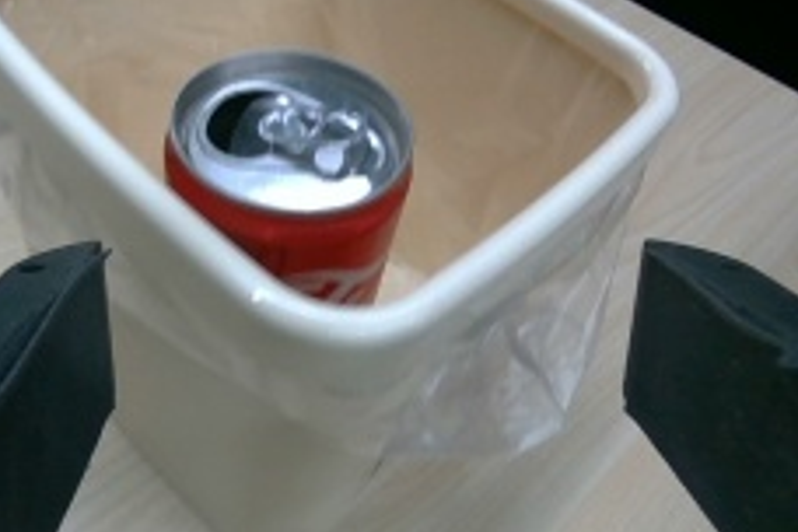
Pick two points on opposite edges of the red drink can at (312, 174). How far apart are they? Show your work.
Physical size ≈ 5.4 cm
Endpoints: (170, 131), (404, 203)
Size in the image = √((404 − 170)² + (203 − 131)²) = 245 px
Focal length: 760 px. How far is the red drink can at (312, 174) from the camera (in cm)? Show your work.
Depth = focal length × physical size ÷ size in the image = 760 × 5.4 ÷ 245 = 16.8 cm
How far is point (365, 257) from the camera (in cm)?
17.1
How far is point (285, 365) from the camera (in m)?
0.15
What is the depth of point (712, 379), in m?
0.08
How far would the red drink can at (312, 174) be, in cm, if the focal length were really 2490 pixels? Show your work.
Depth = focal length × physical size ÷ size in the image = 2490 × 5.4 ÷ 245 = 54.9 cm
